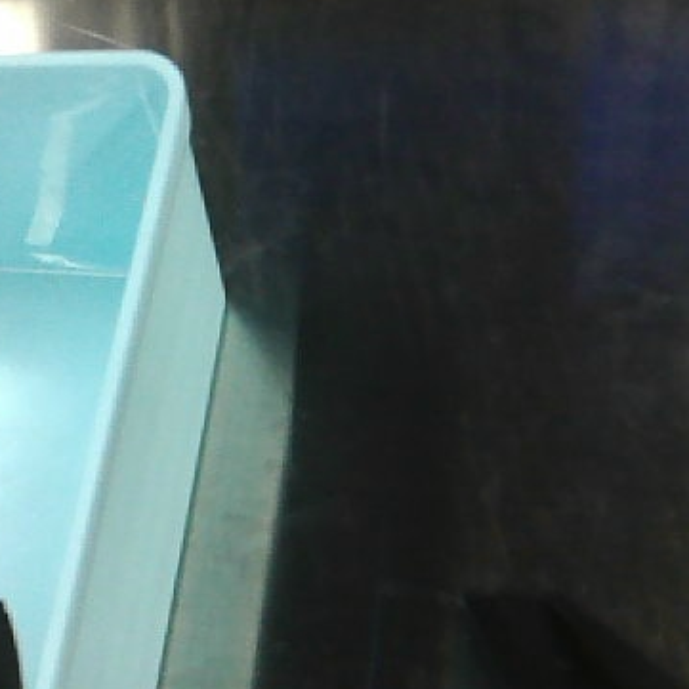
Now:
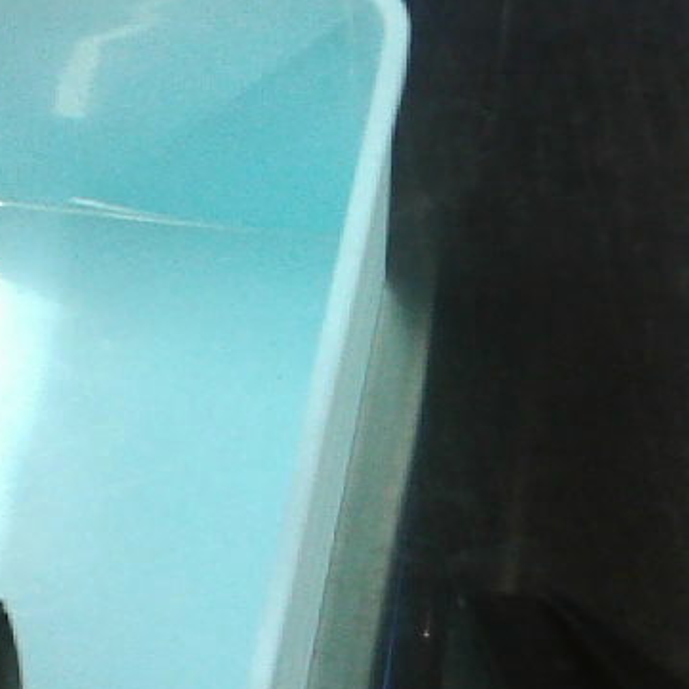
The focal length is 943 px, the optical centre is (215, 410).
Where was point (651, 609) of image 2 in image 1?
[436, 542]
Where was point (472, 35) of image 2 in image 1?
[289, 124]
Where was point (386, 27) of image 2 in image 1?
[169, 90]
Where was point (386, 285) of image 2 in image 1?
[228, 311]
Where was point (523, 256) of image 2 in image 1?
[332, 283]
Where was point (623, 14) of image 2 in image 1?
[400, 104]
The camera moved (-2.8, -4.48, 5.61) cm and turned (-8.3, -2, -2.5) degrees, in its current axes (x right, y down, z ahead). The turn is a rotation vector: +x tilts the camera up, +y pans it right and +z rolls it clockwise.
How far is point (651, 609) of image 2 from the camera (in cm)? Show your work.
Same point in image 1: (436, 542)
Lens distortion: small
Without the rotation = (436, 542) rotated by (8.3, 2, 2.5) degrees = (466, 415)
Shift in y = 415 - 609 = -194 px
Pixels from centre = 415 - 410 = 5 px
Depth = (focal length * move down - pixels from centre * move ahead) / shift = (943 * (-4.48) - 5 * 5.61) / (-194) = (-4224.64 - 28.05) / (-194) = -4252.69 / (-194) = 21.9 cm
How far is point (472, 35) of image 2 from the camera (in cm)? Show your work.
Same point in image 1: (289, 124)
Lens distortion: small
Without the rotation = (289, 124) rotated by (8.3, 2, 2.5) degrees = (344, -30)
Shift in x = 344 - 472 = -128 px
Pixels from centre = 344 - 215 = 129 px
Depth = (focal length * move right - pixels from centre * move ahead) / shift = (943 * (-2.8) - 129 * 5.61) / (-128) = (-2640.4 - 723.69) / (-128) = -3364.09 / (-128) = 26.3 cm
